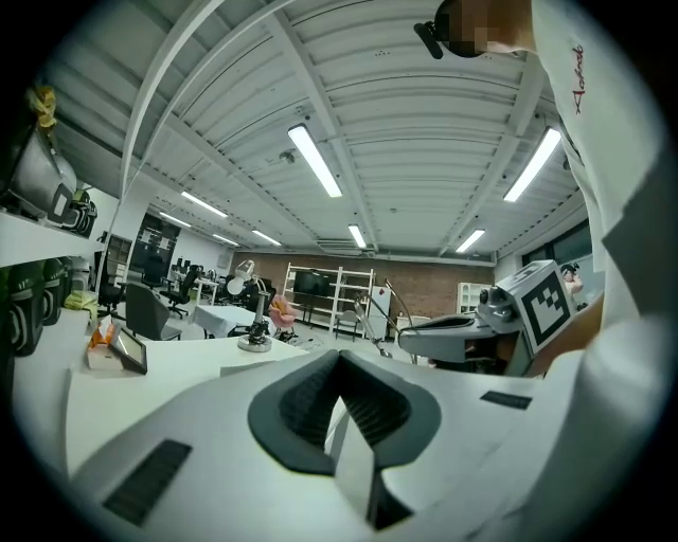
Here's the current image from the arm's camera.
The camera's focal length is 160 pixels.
Q1. Please tell me the depth of pixel (310, 348) as seen from the camera. Give it in feet. Round it.
A1. About 9 ft.

Q2. Can you tell how far pixel (420, 158) is from the camera? Give it in feet. Round it.
A2. About 6 ft.

Q3. Quick one: depth of pixel (310, 184)? Give it in feet. Round it.
A3. About 9 ft.

Q4. distance pixel (366, 275) and pixel (461, 199)
Give it in feet. Round it.
A4. About 10 ft.

Q5. Estimate the distance between the camera and pixel (461, 199). Give it in feet. Round it.
A5. About 7 ft.

Q6. How far apart are pixel (349, 268) and pixel (310, 348) in real space, point to point? Give it in feet. Round it.
A6. About 9 ft.

Q7. If I'm looking through this camera, how far away is pixel (366, 275)? Give it in feet. Round it.
A7. About 16 ft.

Q8. From this vantage point, how far off is pixel (349, 268)? Give it in feet. Round it.
A8. About 17 ft.

